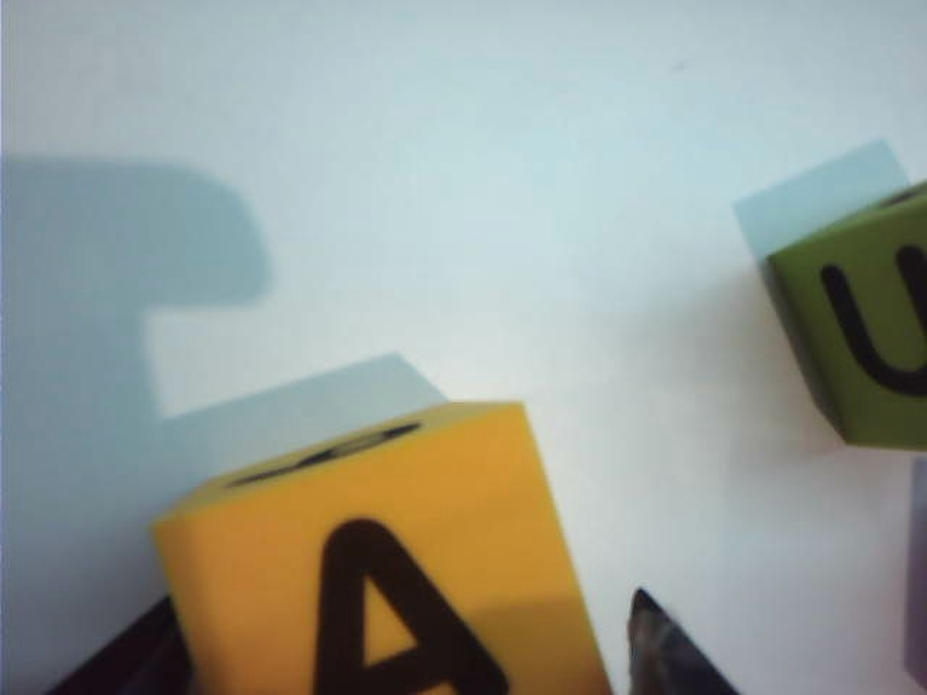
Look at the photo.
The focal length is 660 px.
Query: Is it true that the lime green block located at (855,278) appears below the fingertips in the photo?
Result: No.
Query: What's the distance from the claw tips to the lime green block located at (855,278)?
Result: 110 millimetres.
